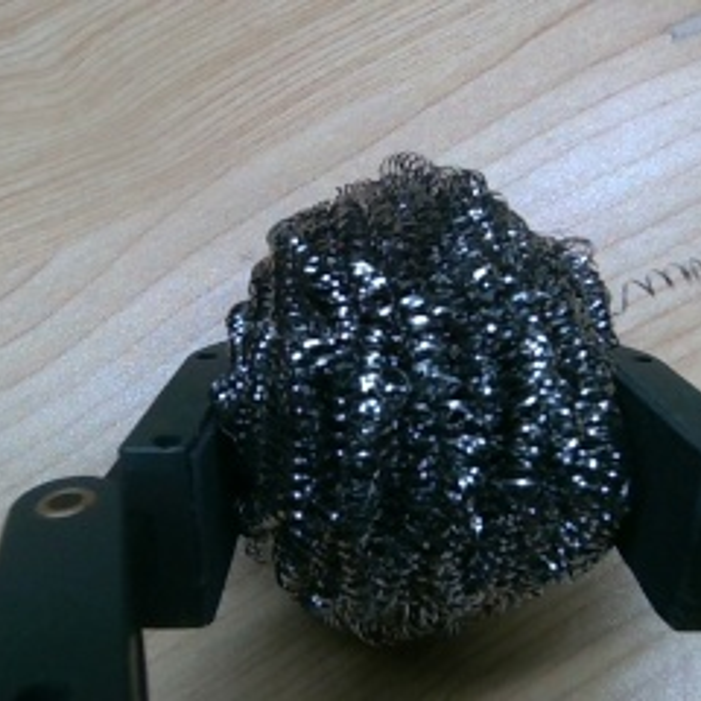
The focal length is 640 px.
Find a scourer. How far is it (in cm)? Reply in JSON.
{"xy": [413, 395], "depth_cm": 6.9}
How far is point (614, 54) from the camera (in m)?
0.138
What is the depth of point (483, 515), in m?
0.071
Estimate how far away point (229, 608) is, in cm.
10.8
